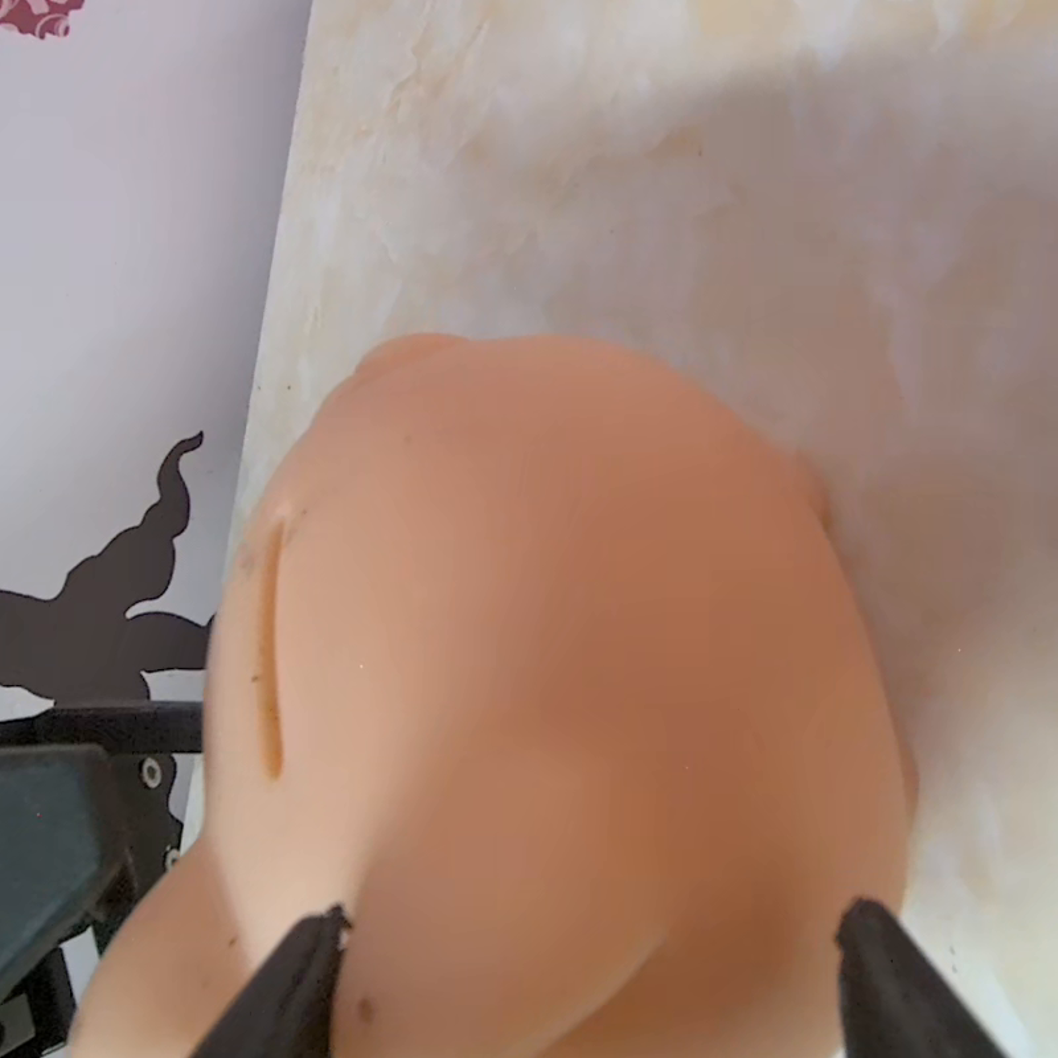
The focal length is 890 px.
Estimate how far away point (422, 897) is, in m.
0.088
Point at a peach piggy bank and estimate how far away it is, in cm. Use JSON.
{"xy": [593, 1018], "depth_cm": 8.8}
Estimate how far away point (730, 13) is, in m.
0.215
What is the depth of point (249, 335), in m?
0.529
